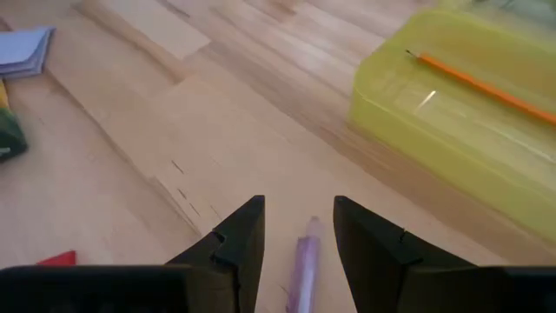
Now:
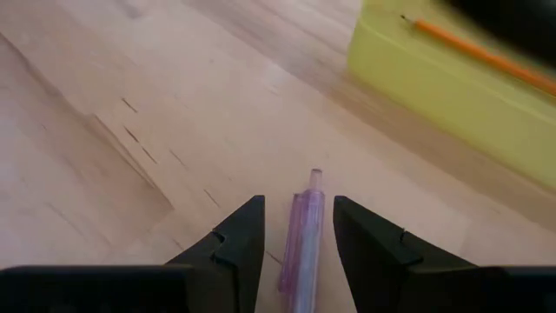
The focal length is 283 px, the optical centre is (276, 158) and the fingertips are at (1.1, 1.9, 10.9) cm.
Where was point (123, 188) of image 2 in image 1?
[178, 235]
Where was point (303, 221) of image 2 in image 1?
[303, 262]
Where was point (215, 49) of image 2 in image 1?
[239, 108]
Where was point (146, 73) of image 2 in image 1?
[188, 137]
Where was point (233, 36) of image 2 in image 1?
[254, 92]
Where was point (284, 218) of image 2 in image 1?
[290, 259]
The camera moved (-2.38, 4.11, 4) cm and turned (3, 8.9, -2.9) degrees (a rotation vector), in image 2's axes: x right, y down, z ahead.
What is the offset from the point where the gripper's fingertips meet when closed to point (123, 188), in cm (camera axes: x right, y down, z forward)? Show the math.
Match in image 1: (178, 235)
Lens distortion: small
With the camera's turn undone = (178, 235) rotated by (-3, -8.9, 2.9) degrees = (119, 251)
Parallax in y = 251 − 188 = 63 px
Pixels from centre = 251 − 158 = 93 px
Depth = (focal length × move down − pixels from centre × move ahead) ÷ parallax = (283 × 4.11 − 93 × 4) ÷ 63 = (1163.13 − 372) ÷ 63 = 791.13 ÷ 63 = 12.6 cm
Right of the camera = (x − centre x) × depth ÷ focal length = (123 − 276) × 12.6 ÷ 283 = -6.8 cm
Down from the camera = (y − centre y) × depth ÷ focal length = (188 − 158) × 12.6 ÷ 283 = 1.3 cm
From the fingertips = (right, down, depth) − fingertips = (-6.8, 1.3, 12.6) − (1.1, 1.9, 10.9) = (-7.9, -0.6, 1.7) cm
Is that point where the fingertips would close? no
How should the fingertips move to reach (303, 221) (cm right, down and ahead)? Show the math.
Match in image 1: (303, 262)
Lens distortion: small
With the camera's turn undone = (303, 262) rotated by (-3, -8.9, 2.9) degrees = (253, 279)
Parallax in y = 279 − 221 = 58 px
Pixels from centre = 279 − 158 = 121 px
Depth = (focal length × move down − pixels from centre × move ahead) ÷ parallax = (283 × 4.11 − 121 × 4) ÷ 58 = (1163.13 − 484) ÷ 58 = 679.13 ÷ 58 = 11.7 cm
Right of the camera = (x − centre x) × depth ÷ focal length = (303 − 276) × 11.7 ÷ 283 = 1.1 cm
Down from the camera = (y − centre y) × depth ÷ focal length = (221 − 158) × 11.7 ÷ 283 = 2.6 cm
From the fingertips = (right, down, depth) − fingertips = (1.1, 2.6, 11.7) − (1.1, 1.9, 10.9) = (0.0, 0.7, 0.8) cm
Is that point where the fingertips would close? yes
